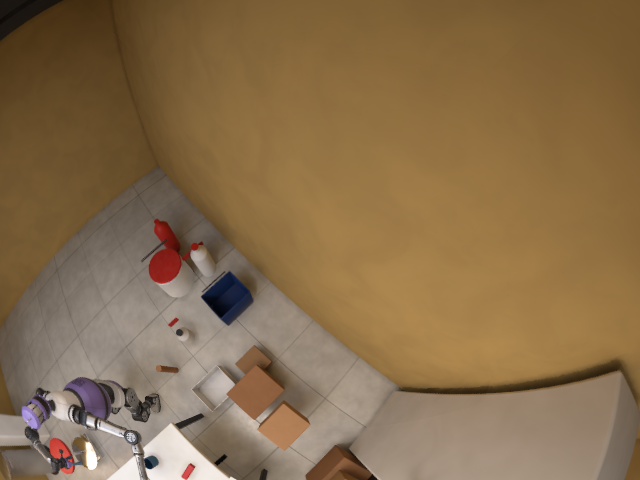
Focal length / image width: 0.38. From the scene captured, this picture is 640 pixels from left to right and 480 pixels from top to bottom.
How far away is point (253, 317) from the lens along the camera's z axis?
2266 mm

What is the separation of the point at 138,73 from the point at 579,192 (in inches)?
120.46

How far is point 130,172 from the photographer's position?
108.06 inches

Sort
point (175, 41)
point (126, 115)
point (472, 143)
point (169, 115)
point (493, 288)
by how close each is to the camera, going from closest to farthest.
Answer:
point (472, 143)
point (493, 288)
point (175, 41)
point (169, 115)
point (126, 115)

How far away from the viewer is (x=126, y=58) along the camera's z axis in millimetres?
1484

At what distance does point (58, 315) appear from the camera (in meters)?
1.696

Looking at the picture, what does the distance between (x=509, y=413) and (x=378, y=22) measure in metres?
1.516

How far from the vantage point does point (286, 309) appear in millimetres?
2360

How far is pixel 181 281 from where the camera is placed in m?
2.074

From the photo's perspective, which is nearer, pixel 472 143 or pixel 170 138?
pixel 472 143

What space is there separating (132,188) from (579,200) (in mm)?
4362

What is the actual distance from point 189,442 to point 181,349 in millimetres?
1101

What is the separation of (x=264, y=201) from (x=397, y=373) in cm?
176.0

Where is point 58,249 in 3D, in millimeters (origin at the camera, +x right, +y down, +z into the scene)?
(-3986, 145, 2100)

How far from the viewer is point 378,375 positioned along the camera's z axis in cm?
211.0

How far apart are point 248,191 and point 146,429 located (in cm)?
255.2

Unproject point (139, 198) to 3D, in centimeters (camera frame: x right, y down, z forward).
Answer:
(-263.2, -60.5, 279.1)

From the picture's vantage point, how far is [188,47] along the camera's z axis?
82.5 centimetres

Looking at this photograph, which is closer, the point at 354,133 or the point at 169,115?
the point at 354,133

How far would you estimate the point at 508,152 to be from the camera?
0.389 meters

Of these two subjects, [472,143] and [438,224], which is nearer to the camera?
[472,143]

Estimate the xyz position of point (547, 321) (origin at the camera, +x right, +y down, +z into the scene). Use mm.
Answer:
(765, 274, 518)

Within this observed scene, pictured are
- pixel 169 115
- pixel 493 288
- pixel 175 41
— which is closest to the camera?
pixel 493 288
